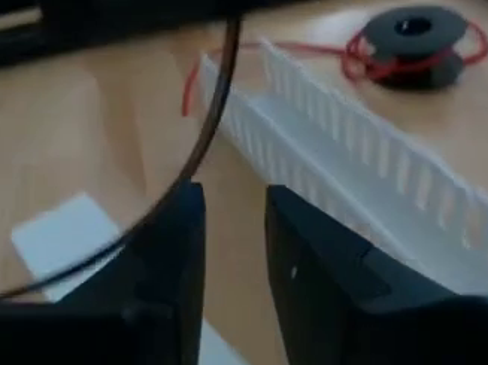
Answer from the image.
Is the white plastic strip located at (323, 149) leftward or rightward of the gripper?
Right
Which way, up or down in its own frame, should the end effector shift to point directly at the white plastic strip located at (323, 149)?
Down
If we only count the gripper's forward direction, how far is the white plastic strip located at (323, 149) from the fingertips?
Approx. 17.9 centimeters
